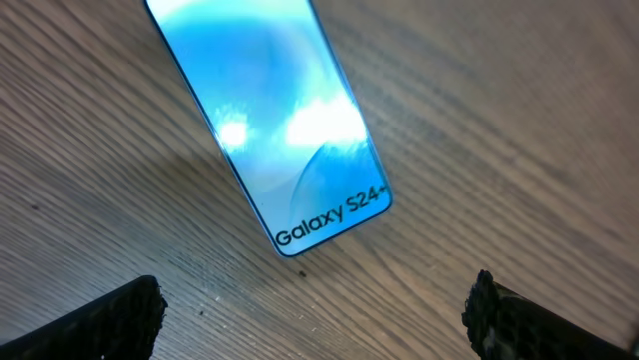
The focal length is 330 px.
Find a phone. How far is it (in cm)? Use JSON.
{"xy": [256, 61], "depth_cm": 16.6}
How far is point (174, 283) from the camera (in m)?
0.191
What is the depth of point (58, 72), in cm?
16.1
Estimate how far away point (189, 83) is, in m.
0.164
